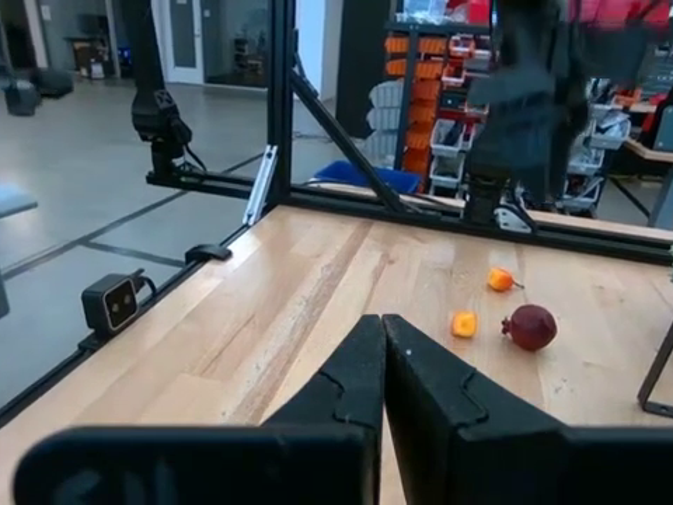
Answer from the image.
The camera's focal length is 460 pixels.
Which object lies further away from the lens, pixel x=341, y=174 or pixel x=588, y=152? pixel x=341, y=174
How much is the distance from pixel x=241, y=406 to pixel x=341, y=174 (m)? A rough figure will do. Just the number. 2.3
Check which of pixel x=241, y=406 and pixel x=449, y=354 is farther from the camera. pixel x=241, y=406
i need the depth for pixel x=621, y=119
Measure in m. A rough figure will do. Just the number. 2.1
Out of pixel x=52, y=299 and pixel x=501, y=31, which one is the farther away? pixel x=52, y=299
how far away is pixel x=621, y=119 from pixel x=588, y=152
Measure in m. A rough figure will do. Just the number. 0.2
Give the 3D distance separating pixel x=449, y=354 and pixel x=501, y=31. Measure in m. A rough figure will do. Just the number. 0.4
